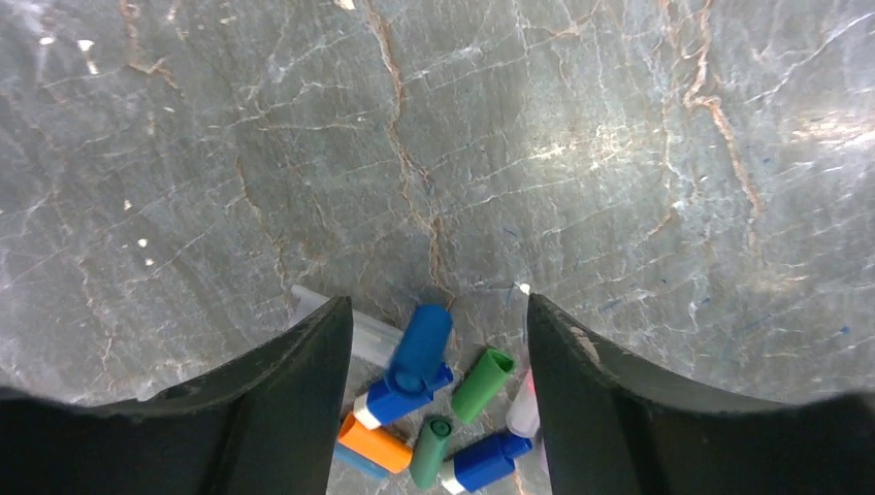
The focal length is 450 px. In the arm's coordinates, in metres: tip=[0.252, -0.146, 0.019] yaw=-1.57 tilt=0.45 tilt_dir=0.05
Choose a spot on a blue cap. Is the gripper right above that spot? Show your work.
Blue cap: pixel (414, 365)
Spot straight below the gripper: (439, 287)
Gap right in the picture ≈ -0.007 m
Gap up in the picture ≈ -0.017 m
Picture right, in the arm's axes = (cos(yaw), sin(yaw)) = (cos(-1.57), sin(-1.57)) = (0.001, -1.000)
Picture up, in the arm's axes = (-sin(yaw), cos(yaw)) = (1.000, 0.001)
Move = gap right × picture right + gap up × picture up = -0.007 × (0.001, -1.000) + (-0.017) × (1.000, 0.001) = (-0.017, 0.007) m
New position = tip + move = (0.252, -0.146) + (-0.017, 0.007) = (0.235, -0.139) m
Distance to move = √((-0.017)² + 0.007²) = 0.018 m
Lined up (within 0.02 m)? 0.018 < 0.02, so yes
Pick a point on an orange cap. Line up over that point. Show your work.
Orange cap: pixel (375, 443)
Spot straight below the gripper: (439, 287)
Gap right in the picture ≈ -0.026 m
Gap up in the picture ≈ -0.065 m
Picture right, in the arm's axes = (cos(yaw), sin(yaw)) = (cos(-1.57), sin(-1.57)) = (0.001, -1.000)
Picture up, in the arm's axes = (-sin(yaw), cos(yaw)) = (1.000, 0.001)
Move = gap right × picture right + gap up × picture up = -0.026 × (0.001, -1.000) + (-0.065) × (1.000, 0.001) = (-0.065, 0.026) m
New position = tip + move = (0.252, -0.146) + (-0.065, 0.026) = (0.187, -0.120) m
Distance to move = √((-0.065)² + 0.026²) = 0.070 m
Lined up before moving (within 0.02 m)? 0.070 ≥ 0.02, so no
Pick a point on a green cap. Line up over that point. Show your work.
Green cap: pixel (484, 382)
Spot straight below the gripper: (439, 287)
Gap right in the picture ≈ 0.017 m
Gap up in the picture ≈ -0.037 m
Picture right, in the arm's axes = (cos(yaw), sin(yaw)) = (cos(-1.57), sin(-1.57)) = (0.001, -1.000)
Picture up, in the arm's axes = (-sin(yaw), cos(yaw)) = (1.000, 0.001)
Move = gap right × picture right + gap up × picture up = 0.017 × (0.001, -1.000) + (-0.037) × (1.000, 0.001) = (-0.037, -0.017) m
New position = tip + move = (0.252, -0.146) + (-0.037, -0.017) = (0.215, -0.163) m
Distance to move = √((-0.037)² + (-0.017)²) = 0.041 m
Lined up before moving (within 0.02 m)? 0.041 ≥ 0.02, so no
